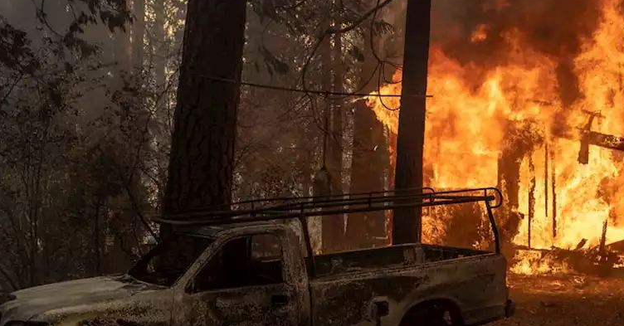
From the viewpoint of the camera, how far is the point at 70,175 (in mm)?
15340

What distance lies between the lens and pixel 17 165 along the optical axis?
13882 mm

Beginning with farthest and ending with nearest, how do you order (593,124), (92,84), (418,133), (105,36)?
(105,36) → (92,84) → (593,124) → (418,133)

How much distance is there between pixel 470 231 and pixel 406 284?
10070mm

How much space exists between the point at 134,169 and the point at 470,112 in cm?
825

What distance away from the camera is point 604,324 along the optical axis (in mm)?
8056

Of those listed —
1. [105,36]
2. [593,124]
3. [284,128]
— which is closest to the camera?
[593,124]

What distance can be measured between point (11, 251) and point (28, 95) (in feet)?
22.0

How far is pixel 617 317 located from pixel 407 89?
500 centimetres

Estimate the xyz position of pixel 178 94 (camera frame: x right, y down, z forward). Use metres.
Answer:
(-1.66, -0.86, 8.06)

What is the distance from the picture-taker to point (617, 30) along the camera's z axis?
15.1m

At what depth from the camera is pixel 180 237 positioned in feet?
22.5

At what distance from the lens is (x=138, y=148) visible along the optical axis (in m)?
12.9

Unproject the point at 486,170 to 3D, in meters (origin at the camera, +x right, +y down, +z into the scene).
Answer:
(4.77, 0.21, 16.18)

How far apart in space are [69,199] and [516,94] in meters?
11.0

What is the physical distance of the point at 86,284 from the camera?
6.60 meters

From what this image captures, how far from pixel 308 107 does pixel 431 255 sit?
16.7m

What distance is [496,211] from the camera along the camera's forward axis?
16012mm

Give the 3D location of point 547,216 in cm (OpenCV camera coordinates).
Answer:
(630, 143, 1567)

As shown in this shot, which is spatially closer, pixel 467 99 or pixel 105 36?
pixel 467 99

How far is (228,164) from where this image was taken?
815 centimetres

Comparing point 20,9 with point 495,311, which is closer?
point 495,311

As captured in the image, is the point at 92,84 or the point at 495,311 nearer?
the point at 495,311
